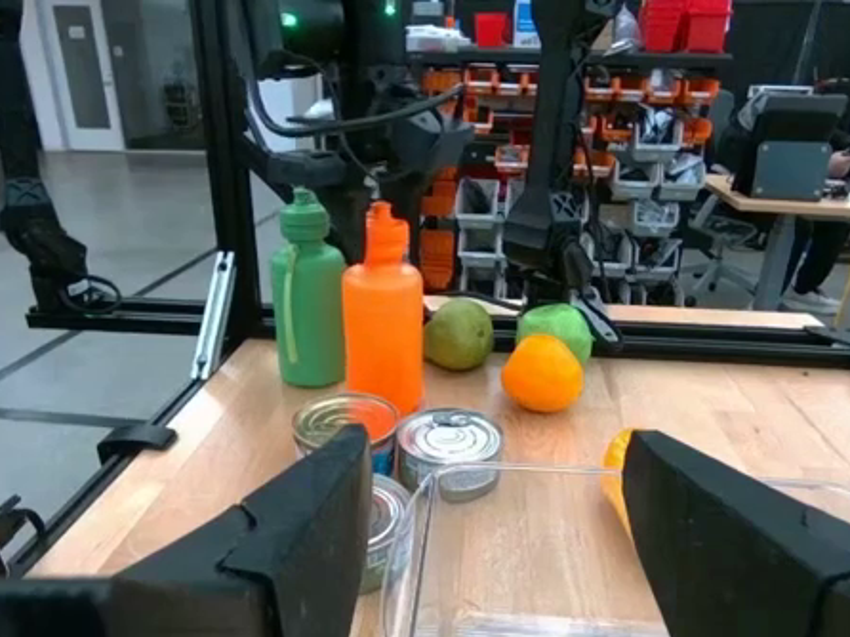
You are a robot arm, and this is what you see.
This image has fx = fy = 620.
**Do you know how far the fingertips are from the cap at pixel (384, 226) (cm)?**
42.3

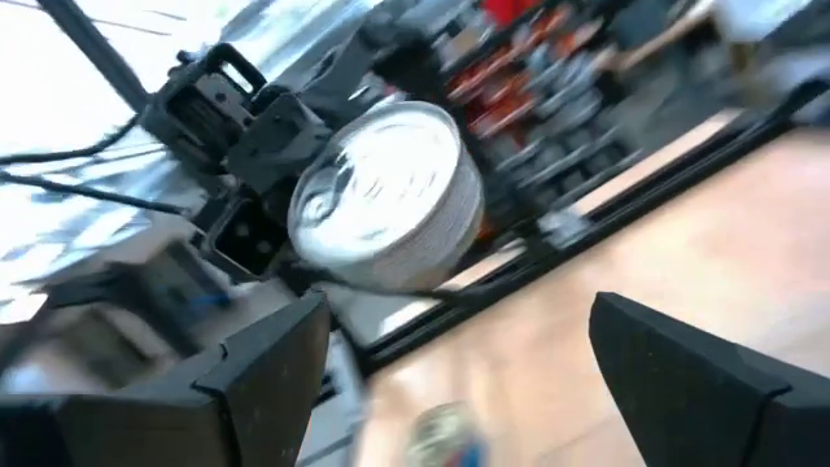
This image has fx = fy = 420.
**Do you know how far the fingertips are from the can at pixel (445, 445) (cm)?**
35.8

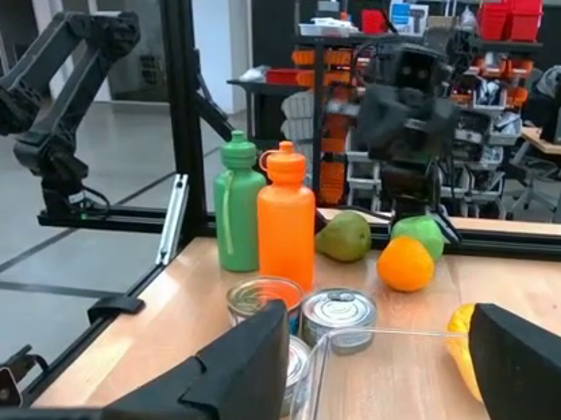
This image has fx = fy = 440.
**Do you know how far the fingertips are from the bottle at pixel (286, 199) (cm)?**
42.9

